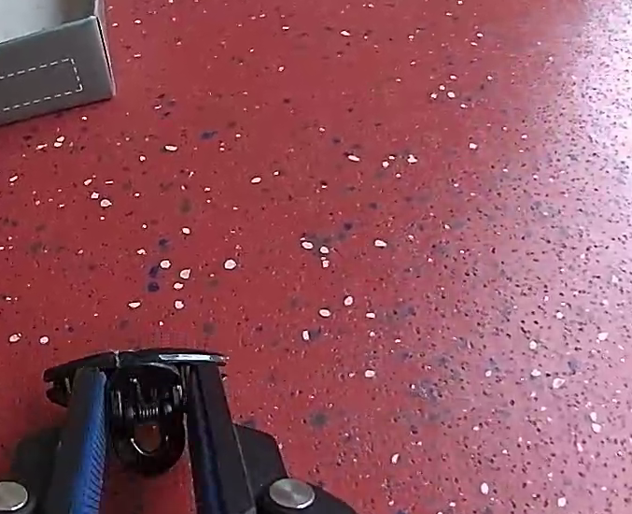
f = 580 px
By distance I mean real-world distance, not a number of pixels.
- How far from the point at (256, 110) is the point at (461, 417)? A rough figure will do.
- Around 12cm.
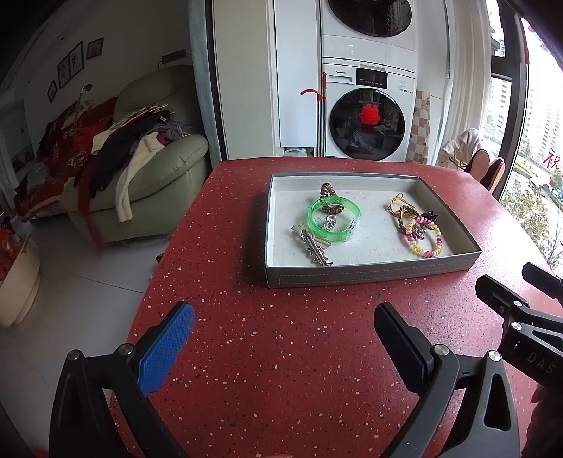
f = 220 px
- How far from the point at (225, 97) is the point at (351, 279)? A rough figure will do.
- Around 104cm.
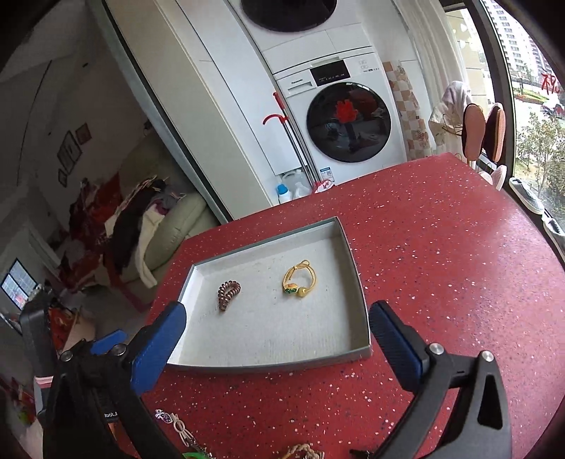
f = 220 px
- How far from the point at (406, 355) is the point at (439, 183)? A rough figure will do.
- Around 39cm.
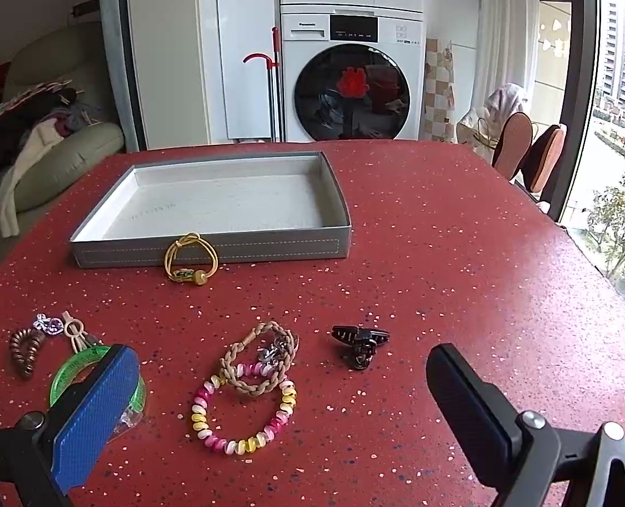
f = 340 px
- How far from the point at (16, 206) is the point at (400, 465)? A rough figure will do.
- Around 129cm.
